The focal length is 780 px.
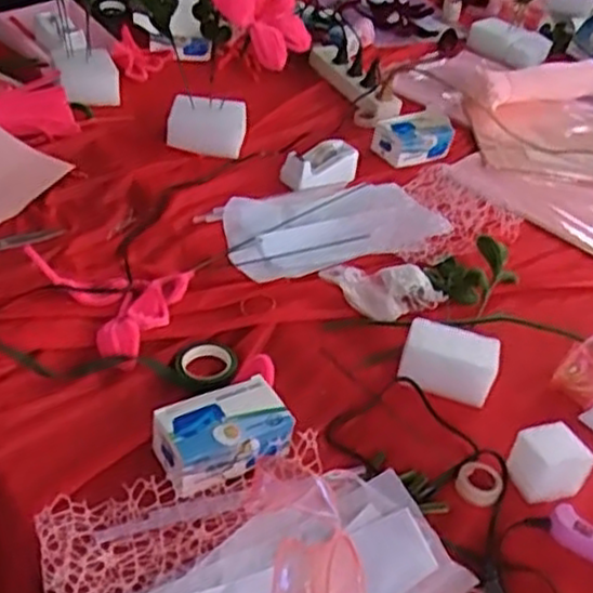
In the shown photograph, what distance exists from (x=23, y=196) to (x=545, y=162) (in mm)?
747

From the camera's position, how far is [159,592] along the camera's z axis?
1.832ft

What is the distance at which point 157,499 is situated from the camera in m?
0.635

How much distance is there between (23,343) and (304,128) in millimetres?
598

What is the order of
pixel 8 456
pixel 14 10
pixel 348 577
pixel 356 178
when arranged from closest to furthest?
1. pixel 348 577
2. pixel 8 456
3. pixel 356 178
4. pixel 14 10

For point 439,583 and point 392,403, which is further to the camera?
point 392,403

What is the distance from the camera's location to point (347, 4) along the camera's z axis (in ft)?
5.465

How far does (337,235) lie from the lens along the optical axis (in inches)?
37.85

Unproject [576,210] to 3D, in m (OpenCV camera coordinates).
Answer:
(0.384, -0.119, 1.084)

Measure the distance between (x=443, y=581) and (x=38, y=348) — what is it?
1.418ft

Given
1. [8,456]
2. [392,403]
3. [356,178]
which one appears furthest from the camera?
[356,178]

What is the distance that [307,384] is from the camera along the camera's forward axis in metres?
0.765

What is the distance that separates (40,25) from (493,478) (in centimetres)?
103.6

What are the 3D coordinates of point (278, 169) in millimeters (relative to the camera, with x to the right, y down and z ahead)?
(-24, -172, 1053)

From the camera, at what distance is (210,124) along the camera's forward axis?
1081 mm

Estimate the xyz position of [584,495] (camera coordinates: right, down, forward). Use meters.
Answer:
(0.250, 0.172, 0.693)

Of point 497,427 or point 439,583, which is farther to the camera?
point 497,427

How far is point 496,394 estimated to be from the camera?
0.775 meters

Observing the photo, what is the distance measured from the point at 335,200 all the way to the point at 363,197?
0.128ft

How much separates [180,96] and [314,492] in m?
0.661

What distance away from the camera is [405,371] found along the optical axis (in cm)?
76.3

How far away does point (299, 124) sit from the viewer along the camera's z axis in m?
1.199

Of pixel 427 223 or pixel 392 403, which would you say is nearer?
pixel 392 403
